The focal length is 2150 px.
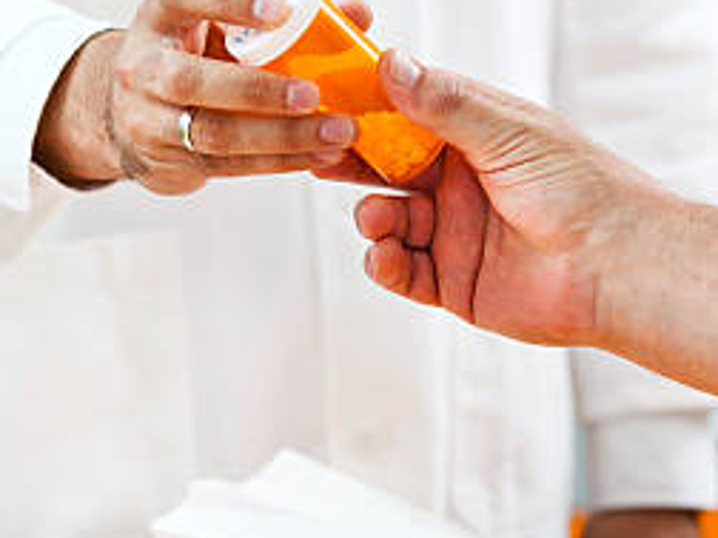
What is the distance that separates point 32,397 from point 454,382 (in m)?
0.32

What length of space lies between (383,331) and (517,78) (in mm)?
223

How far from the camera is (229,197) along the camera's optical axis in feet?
5.30

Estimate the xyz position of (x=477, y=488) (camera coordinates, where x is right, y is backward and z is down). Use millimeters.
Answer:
(91, -1672, 169)

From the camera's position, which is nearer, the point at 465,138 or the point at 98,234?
the point at 465,138

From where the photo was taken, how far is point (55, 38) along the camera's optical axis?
1.29 meters

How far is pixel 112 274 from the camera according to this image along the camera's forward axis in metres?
1.59

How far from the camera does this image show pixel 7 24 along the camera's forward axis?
1.32m

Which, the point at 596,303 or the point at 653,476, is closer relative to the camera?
the point at 596,303

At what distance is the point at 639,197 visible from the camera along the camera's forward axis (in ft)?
3.97

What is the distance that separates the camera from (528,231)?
1.25m

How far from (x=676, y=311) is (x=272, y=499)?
0.96ft

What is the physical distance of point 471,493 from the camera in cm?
167

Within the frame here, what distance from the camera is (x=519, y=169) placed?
1.23 meters

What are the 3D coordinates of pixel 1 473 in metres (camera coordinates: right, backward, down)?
(-0.26, -1.60, 0.15)

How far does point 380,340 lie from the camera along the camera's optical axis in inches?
63.6

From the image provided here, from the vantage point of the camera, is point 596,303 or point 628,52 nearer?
point 596,303

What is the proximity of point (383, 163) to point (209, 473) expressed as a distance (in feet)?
1.48

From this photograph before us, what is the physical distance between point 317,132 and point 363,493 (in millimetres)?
280

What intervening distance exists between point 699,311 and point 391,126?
214mm

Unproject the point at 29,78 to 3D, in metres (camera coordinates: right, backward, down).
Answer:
(-0.20, -1.29, -0.11)
